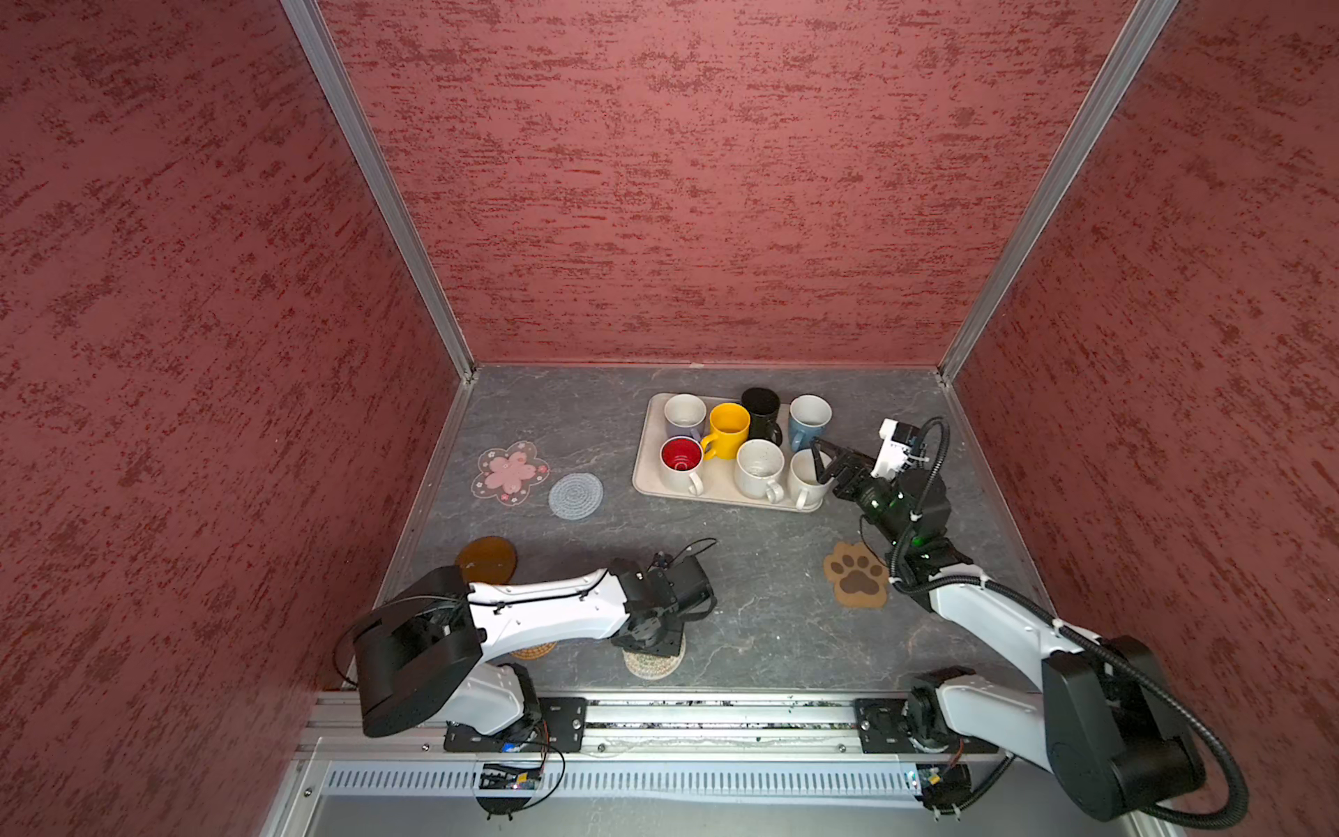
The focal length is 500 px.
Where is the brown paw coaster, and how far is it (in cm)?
(858, 575), 89.8 cm
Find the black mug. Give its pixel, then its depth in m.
(761, 403), 1.054 m
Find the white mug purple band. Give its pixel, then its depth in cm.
(684, 414), 109.5 cm
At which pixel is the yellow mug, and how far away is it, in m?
(730, 421), 1.056 m
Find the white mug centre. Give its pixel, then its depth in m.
(759, 465), 1.026 m
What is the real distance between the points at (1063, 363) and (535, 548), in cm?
101.9
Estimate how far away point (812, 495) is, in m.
0.926
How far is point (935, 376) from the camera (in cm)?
125.4
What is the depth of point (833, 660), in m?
0.824
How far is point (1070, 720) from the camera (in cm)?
43.3
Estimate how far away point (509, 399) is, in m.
1.187
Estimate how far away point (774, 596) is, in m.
0.892
